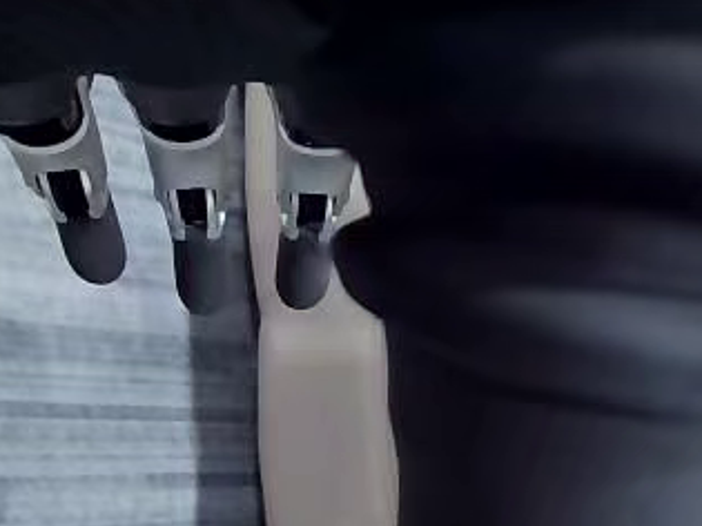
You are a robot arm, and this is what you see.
In the depth comparison of the point at (x=18, y=30) and the point at (x=667, y=288), the closer one is the point at (x=667, y=288).
Measured from the camera, the point at (x=504, y=422) is 5.9 cm away.
Of the point at (x=141, y=81) and the point at (x=625, y=330), the shallower in depth is the point at (x=625, y=330).
Comparing how far the point at (x=649, y=515) and the point at (x=30, y=141) are from the camera, the farther is the point at (x=30, y=141).
The straight-line distance between the point at (x=625, y=330) and the point at (x=141, y=81) is 6.4 cm.
